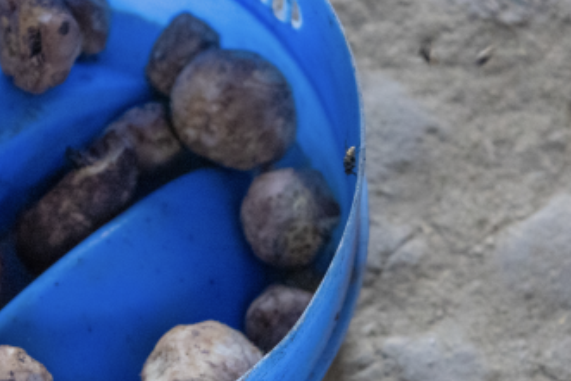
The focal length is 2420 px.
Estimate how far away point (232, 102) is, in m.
1.046
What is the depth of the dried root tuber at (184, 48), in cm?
107.4
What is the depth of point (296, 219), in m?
1.034
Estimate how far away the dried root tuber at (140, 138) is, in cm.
107.1
